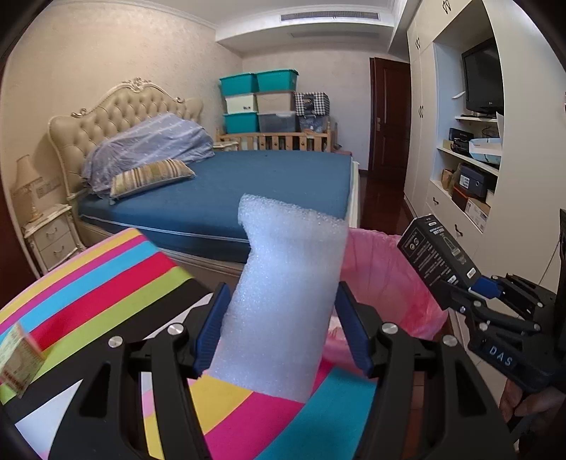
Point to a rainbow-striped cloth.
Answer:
[92, 283]

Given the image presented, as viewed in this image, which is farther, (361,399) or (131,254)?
(131,254)

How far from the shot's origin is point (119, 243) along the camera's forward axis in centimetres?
34.9

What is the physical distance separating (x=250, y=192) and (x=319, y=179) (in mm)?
381

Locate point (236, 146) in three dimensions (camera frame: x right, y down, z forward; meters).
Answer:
(-0.683, -1.250, 2.978)

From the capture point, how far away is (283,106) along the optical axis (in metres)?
2.61

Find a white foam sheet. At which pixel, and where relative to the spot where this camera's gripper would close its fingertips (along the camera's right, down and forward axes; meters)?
(283, 301), offset (0.000, -0.001, -0.027)

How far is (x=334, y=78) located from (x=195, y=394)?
3894 millimetres

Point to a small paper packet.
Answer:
[18,357]

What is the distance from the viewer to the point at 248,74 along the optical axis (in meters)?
2.48

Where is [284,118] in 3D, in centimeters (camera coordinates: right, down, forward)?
(1.9, -153.3, 268.7)

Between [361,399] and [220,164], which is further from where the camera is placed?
[220,164]

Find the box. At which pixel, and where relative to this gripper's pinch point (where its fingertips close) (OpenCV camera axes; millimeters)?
(439, 255), offset (130, -15, 17)

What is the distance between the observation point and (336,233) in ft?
0.39

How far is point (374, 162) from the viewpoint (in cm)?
316.2

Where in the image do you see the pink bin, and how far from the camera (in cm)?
(386, 276), 33.4 cm

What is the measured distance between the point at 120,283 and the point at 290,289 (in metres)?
0.29

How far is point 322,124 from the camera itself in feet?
8.58

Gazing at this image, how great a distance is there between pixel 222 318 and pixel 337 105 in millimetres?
3767

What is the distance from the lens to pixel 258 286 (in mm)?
109

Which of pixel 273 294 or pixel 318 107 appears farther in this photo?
pixel 318 107

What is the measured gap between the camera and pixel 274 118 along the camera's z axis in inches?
107.35
